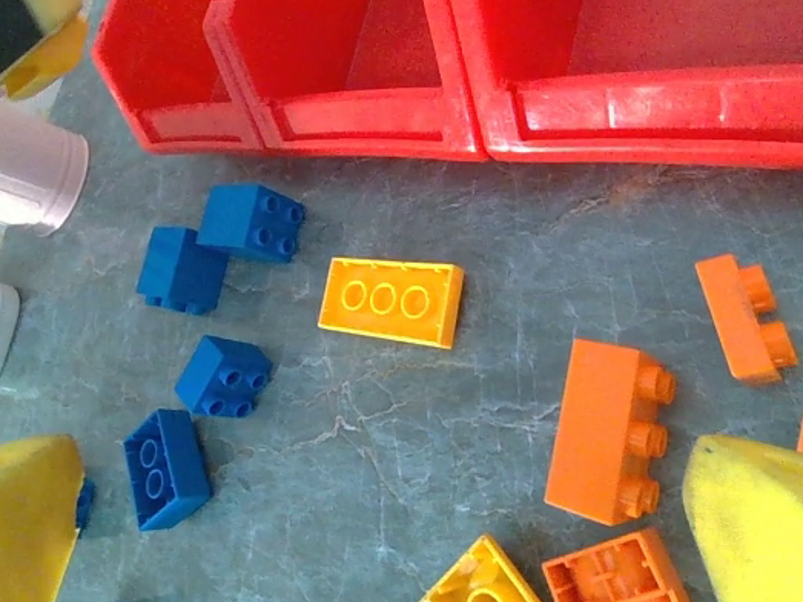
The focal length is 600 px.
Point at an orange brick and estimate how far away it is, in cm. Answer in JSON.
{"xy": [610, 429], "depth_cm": 16.6}
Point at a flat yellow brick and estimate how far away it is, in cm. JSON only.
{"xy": [392, 300], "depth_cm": 24.9}
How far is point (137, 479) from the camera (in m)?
0.295
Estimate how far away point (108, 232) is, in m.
0.429
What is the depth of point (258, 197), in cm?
28.9
